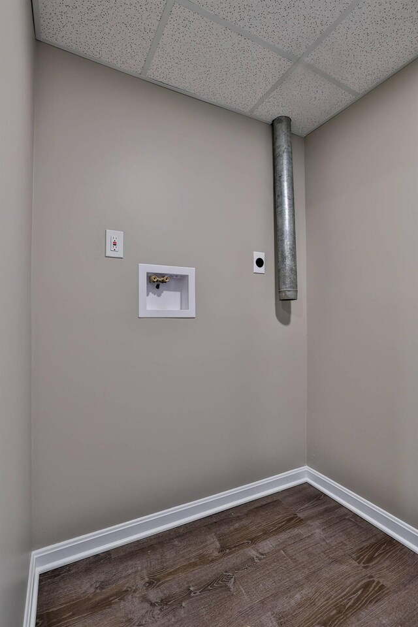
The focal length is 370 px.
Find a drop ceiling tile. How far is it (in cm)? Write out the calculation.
Location: (213, 61)
Opposite edges: (160, 42), (273, 82)
Apparent size = √((273 − 160)² + (82 − 42)²) = 120 px
Physical size ≈ 50.9 cm
Distance = focal length × physical size ÷ apparent size = 370 × 50.9 ÷ 120 = 156.9 cm
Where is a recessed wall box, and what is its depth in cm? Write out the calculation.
Location: (166, 291)
Opposite edges: (138, 281), (195, 302)
Apparent size = √((195 − 138)² + (302 − 281)²) = 61 px
Physical size ≈ 28.0 cm
Distance = focal length × physical size ÷ apparent size = 370 × 28.0 ÷ 61 = 169.8 cm
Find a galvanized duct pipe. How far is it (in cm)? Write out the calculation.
Location: (285, 208)
Opposite edges: (282, 115), (289, 300)
Apparent size = √((289 − 282)² + (300 − 115)²) = 185 px
Physical size ≈ 94.8 cm
Distance = focal length × physical size ÷ apparent size = 370 × 94.8 ÷ 185 = 189.6 cm
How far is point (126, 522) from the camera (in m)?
1.587
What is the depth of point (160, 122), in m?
1.697
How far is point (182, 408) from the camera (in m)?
1.719
